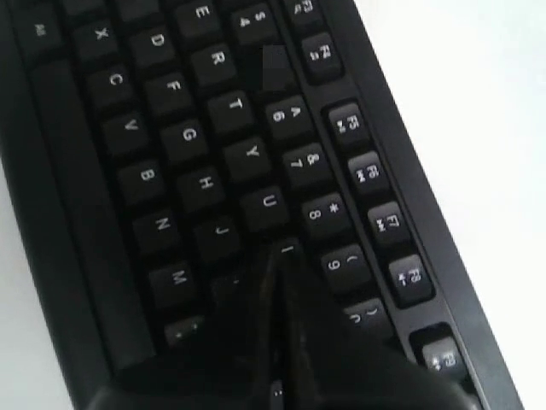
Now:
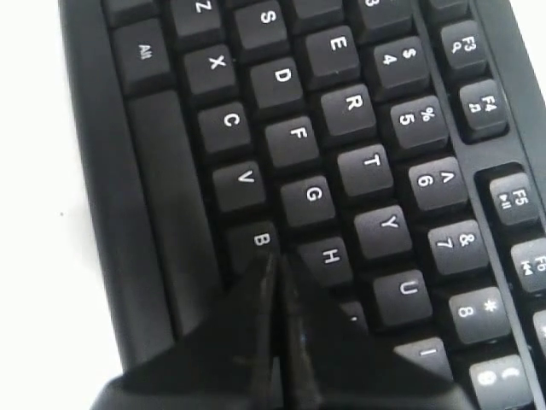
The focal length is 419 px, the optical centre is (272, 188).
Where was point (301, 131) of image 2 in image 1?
[175, 84]
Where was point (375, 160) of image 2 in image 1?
[238, 103]
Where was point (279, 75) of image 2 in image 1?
[154, 40]
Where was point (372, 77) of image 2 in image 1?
[232, 38]
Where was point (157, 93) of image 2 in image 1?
[52, 63]
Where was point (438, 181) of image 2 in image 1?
[288, 115]
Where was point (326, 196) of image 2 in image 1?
[199, 136]
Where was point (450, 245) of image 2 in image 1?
[300, 165]
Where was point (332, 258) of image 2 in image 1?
[207, 186]
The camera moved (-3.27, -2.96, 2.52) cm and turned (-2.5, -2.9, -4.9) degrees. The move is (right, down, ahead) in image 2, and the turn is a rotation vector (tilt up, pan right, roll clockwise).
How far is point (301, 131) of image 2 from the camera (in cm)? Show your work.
Same point in image 1: (175, 84)
Lens distortion: small
With the camera's turn undone = (175, 84) rotated by (2.5, 2.9, 4.9) degrees = (206, 58)
Disparity in x = 206 - 301 = -95 px
Pixels from centre = 206 - 272 = -66 px
Depth = (focal length · move right - pixels from centre · move ahead) / disparity = (419 · (-3.27) - (-66) · 2.52) / (-95) = (-1370.13 - (-166.32)) / (-95) = -1203.81 / (-95) = 12.7 cm
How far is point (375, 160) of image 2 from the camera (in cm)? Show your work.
Same point in image 1: (238, 103)
Lens distortion: small
With the camera's turn undone = (238, 103) rotated by (2.5, 2.9, 4.9) degrees = (267, 82)
Disparity in x = 267 - 375 = -108 px
Pixels from centre = 267 - 272 = -5 px
Depth = (focal length · move right - pixels from centre · move ahead) / disparity = (419 · (-3.27) - (-5) · 2.52) / (-108) = (-1370.13 - (-12.6)) / (-108) = -1357.53 / (-108) = 12.6 cm
